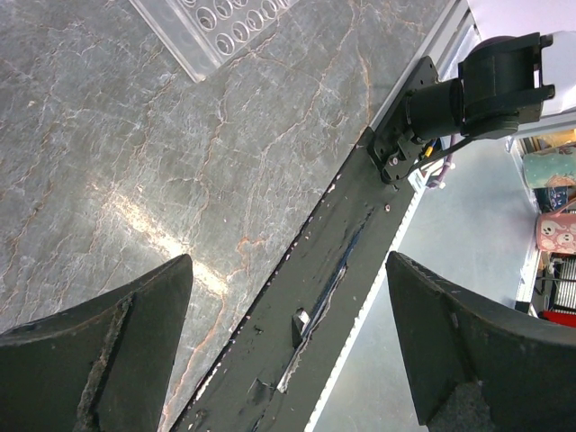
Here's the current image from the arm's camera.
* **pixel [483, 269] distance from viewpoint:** 58.3 centimeters
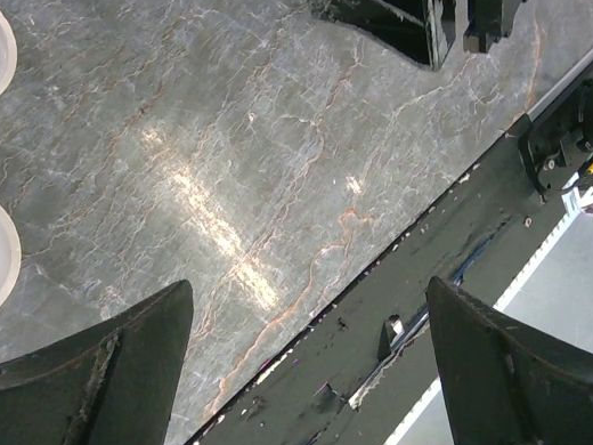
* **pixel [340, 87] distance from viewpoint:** 27.8 centimeters
